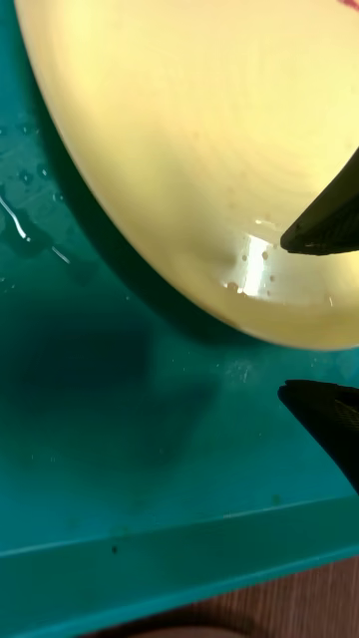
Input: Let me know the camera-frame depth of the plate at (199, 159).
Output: 10.7cm, roughly.
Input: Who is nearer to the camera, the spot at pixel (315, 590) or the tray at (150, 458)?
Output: That would be the tray at (150, 458).
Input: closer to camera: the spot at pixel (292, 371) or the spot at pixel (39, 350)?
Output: Should be the spot at pixel (39, 350).
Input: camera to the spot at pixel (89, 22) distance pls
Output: 9.3cm or so.
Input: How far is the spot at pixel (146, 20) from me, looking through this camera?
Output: I'd say 9.9cm.
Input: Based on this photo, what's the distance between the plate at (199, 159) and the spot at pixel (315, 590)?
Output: The distance is about 18.6cm.
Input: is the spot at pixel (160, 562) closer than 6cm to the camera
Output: no
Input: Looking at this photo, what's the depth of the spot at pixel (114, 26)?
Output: It's about 9.6cm away.
